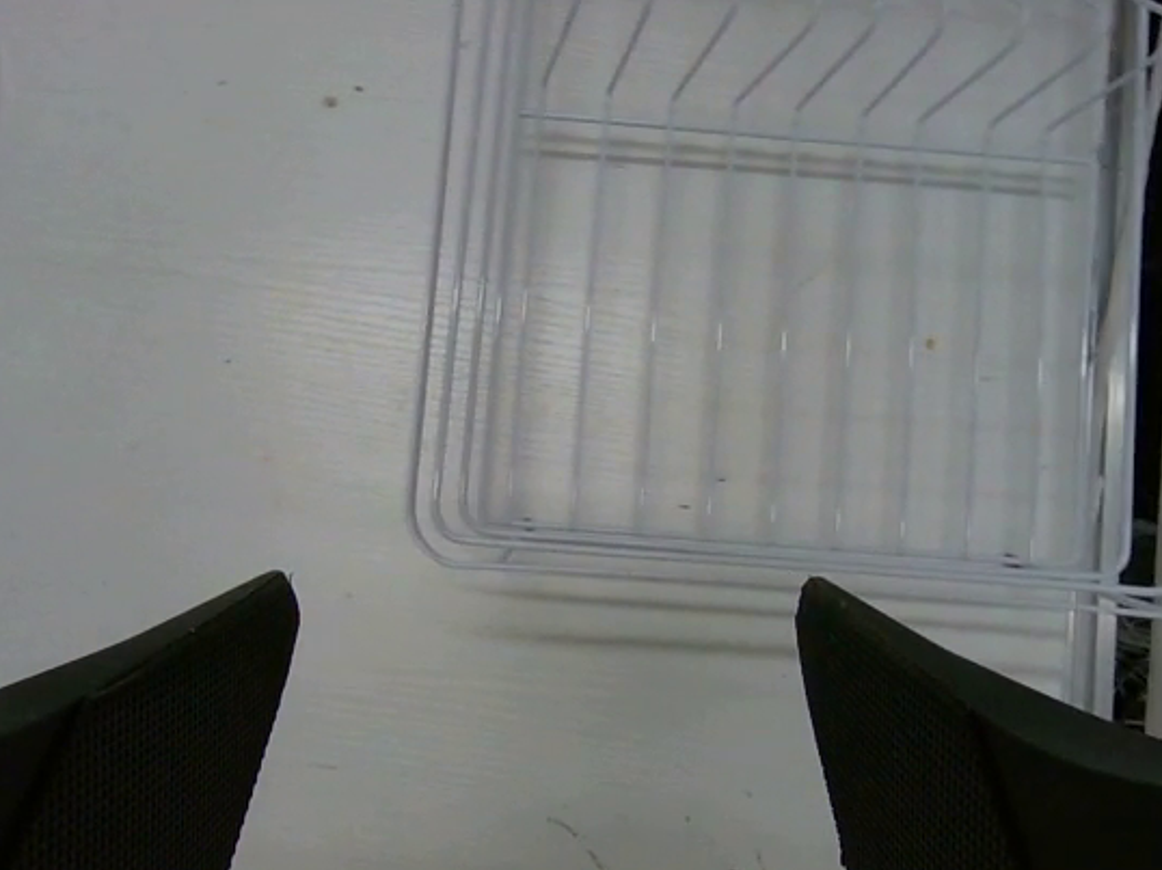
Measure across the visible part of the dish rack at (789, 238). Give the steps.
Physical span ≈ 35.0 cm
Edge pixels: (433, 242), (1138, 293)
Apparent span = √((1138 - 433)² + (293 - 242)²) = 707 px
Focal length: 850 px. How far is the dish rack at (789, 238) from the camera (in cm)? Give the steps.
Depth = focal length · physical span / apparent span = 850 · 35.0 / 707 = 42.1 cm
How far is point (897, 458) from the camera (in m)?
0.41
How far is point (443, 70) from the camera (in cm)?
42.3
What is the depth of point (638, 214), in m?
0.42
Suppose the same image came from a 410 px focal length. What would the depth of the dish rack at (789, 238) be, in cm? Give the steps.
Depth = focal length · physical span / apparent span = 410 · 35.0 / 707 = 20.3 cm
